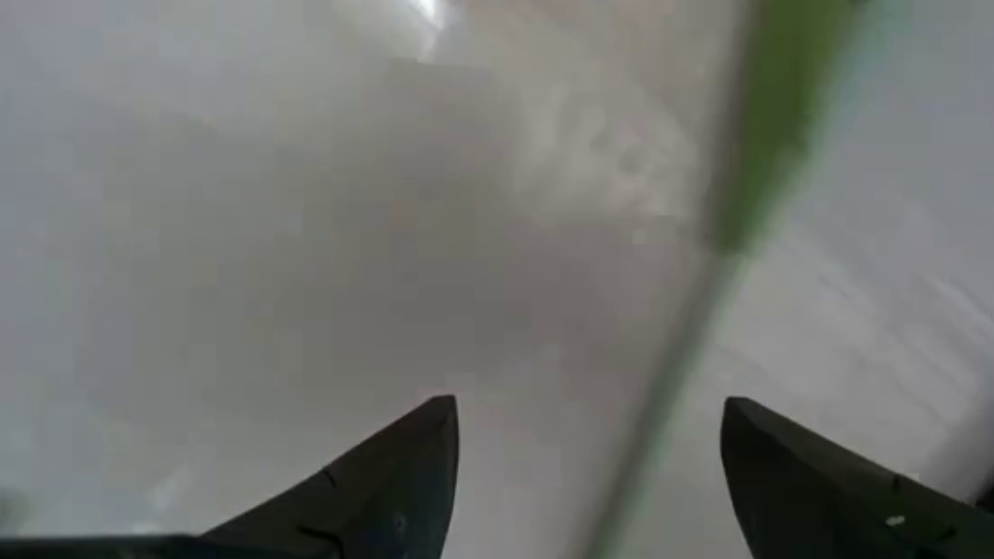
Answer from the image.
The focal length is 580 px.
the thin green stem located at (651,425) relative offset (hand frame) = 1.4 cm right, 1.1 cm down, 1.8 cm forward.
